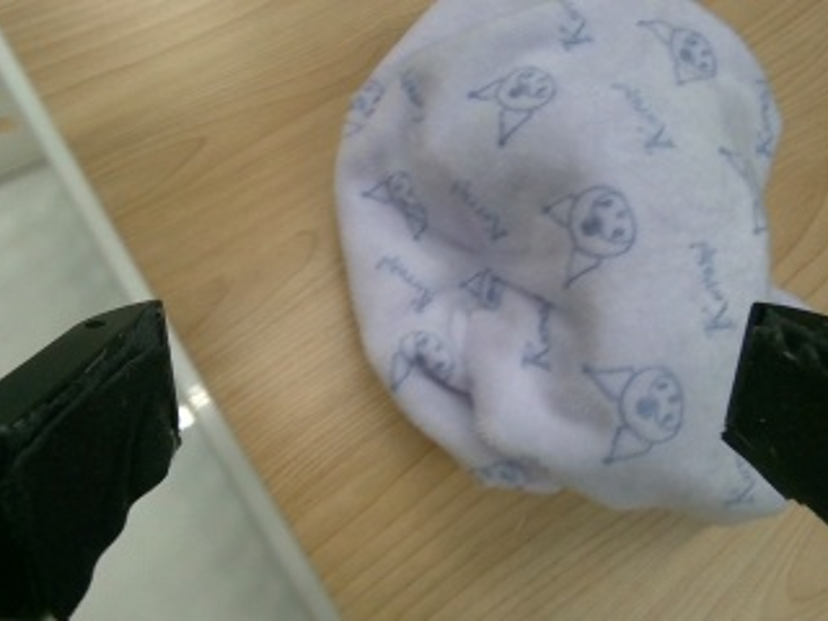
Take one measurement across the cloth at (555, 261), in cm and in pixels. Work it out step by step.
True size ≈ 13.6 cm
Endpoints: (345, 261), (767, 261)
Apparent size = 767 − 345 = 422 px
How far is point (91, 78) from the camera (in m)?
0.244
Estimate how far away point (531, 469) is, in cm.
17.7
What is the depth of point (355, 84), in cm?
25.9
